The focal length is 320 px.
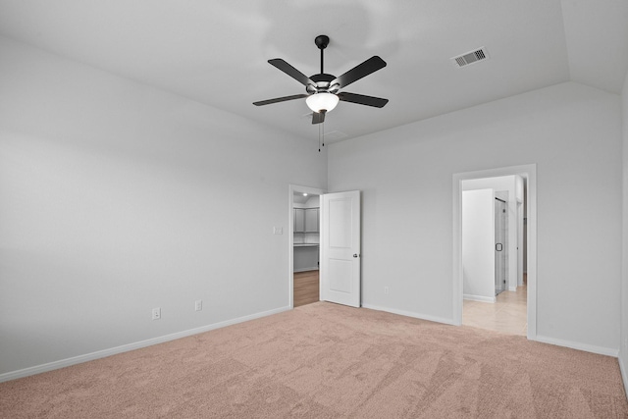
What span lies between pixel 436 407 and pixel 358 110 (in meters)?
3.55

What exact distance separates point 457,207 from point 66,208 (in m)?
4.67

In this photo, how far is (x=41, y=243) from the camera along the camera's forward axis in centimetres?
296

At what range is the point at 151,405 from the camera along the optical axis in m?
2.39

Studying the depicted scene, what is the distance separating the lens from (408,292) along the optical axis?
16.2 ft

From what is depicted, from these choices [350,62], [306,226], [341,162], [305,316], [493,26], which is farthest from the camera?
[306,226]

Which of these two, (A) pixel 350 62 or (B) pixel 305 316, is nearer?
(A) pixel 350 62

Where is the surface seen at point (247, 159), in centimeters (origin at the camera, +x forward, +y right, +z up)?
(479, -101, 76)

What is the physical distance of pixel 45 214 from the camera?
299cm

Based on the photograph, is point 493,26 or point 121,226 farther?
point 121,226

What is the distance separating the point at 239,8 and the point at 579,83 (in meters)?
3.74

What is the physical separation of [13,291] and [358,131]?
4.80 meters

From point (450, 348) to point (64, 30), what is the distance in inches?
192

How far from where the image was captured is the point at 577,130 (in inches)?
140

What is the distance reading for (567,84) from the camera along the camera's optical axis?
3631mm

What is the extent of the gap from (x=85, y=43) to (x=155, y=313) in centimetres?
288

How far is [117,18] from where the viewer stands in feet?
8.34

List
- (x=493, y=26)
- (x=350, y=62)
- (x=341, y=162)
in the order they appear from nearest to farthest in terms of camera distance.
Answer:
(x=493, y=26)
(x=350, y=62)
(x=341, y=162)

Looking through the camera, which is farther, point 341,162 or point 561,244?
point 341,162

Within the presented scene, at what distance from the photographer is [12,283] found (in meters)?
2.81

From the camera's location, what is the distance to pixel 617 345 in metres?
3.26

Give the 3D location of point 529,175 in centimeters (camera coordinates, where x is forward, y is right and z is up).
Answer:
(386, 264, 42)

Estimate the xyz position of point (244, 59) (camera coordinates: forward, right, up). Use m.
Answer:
(3.14, -0.69, 1.50)
